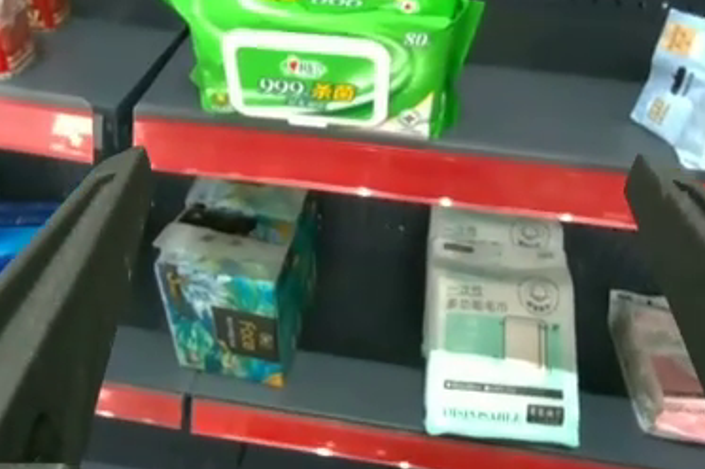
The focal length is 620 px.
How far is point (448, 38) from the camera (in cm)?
41.0
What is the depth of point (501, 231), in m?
0.806
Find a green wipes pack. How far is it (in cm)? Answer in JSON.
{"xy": [329, 50], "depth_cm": 41.1}
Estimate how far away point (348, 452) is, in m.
0.702
